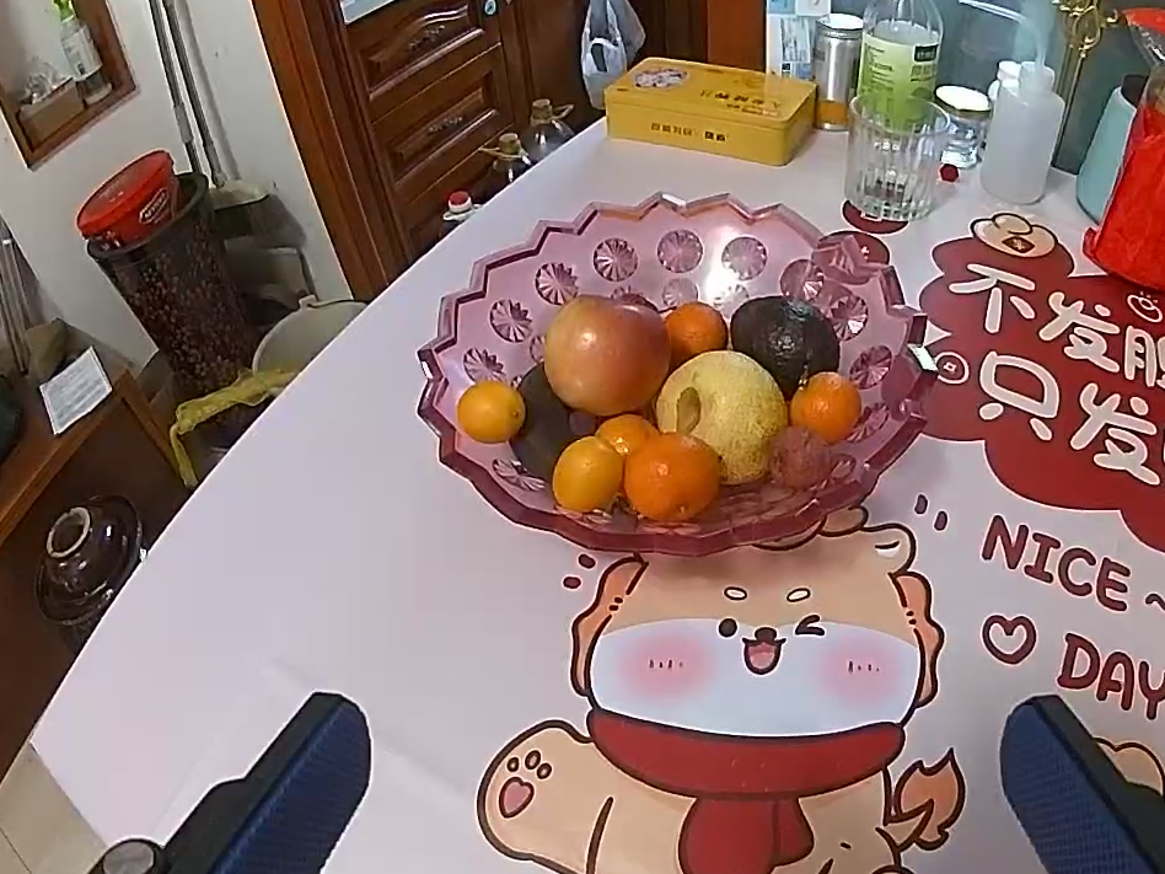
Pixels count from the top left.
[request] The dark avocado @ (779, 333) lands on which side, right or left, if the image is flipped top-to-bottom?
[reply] right
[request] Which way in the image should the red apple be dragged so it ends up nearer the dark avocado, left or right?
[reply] right
